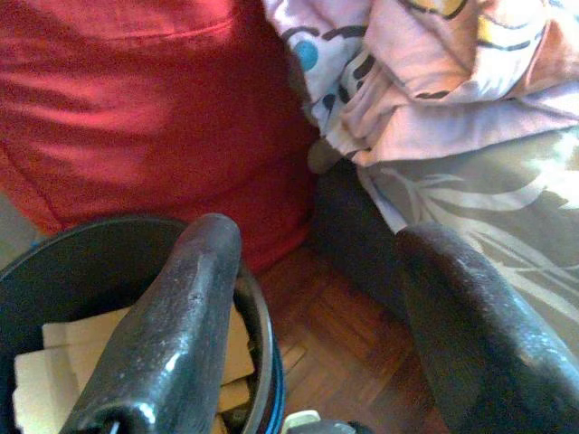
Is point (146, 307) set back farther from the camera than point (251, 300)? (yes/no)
No.

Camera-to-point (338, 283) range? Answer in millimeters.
674

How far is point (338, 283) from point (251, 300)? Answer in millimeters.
332

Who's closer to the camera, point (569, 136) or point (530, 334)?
point (530, 334)

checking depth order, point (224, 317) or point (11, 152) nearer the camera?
point (224, 317)

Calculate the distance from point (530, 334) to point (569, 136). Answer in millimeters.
320

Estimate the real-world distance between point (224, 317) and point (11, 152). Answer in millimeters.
334

